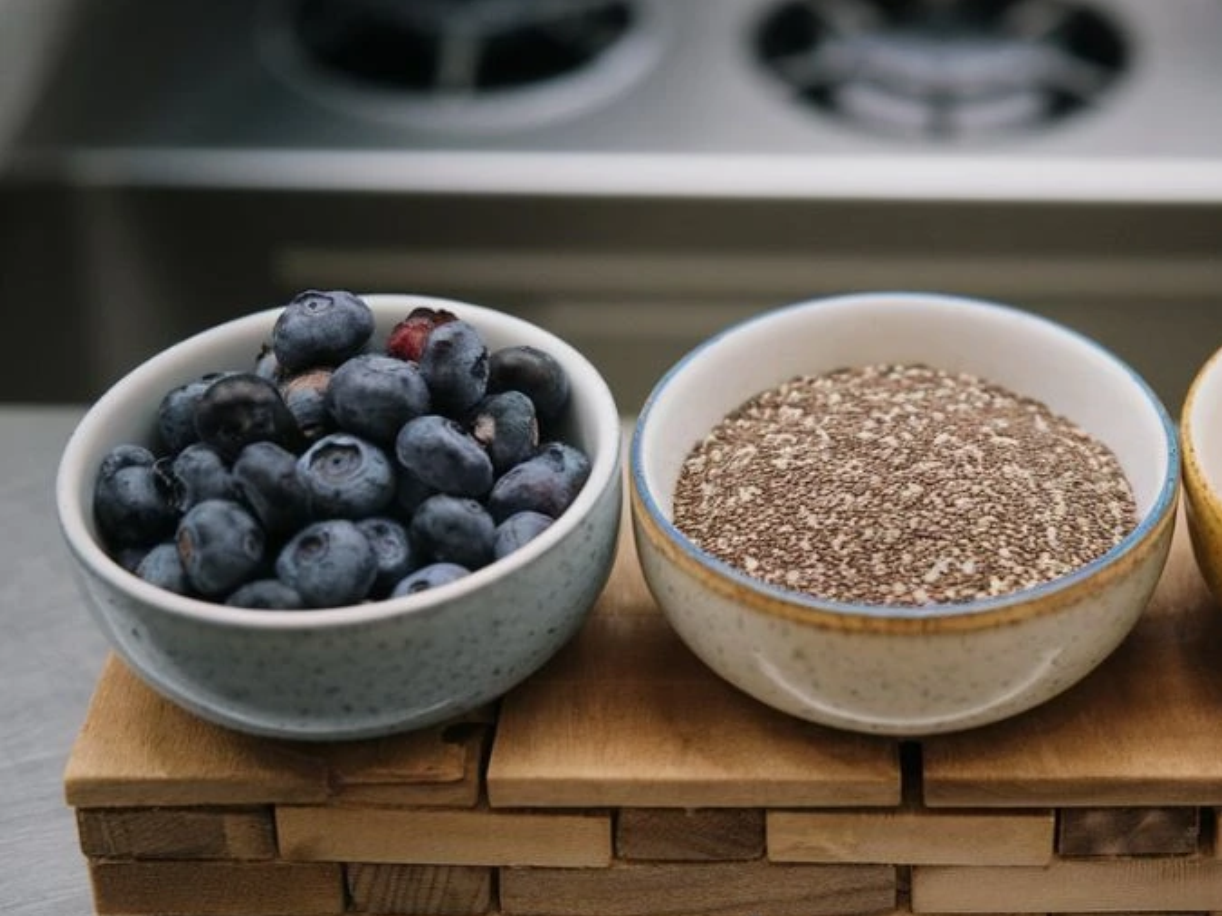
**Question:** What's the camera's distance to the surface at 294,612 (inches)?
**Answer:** 19.8in

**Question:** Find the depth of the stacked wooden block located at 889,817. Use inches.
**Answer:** 21.1in

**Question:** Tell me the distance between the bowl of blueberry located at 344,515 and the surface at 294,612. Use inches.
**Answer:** 0.9in

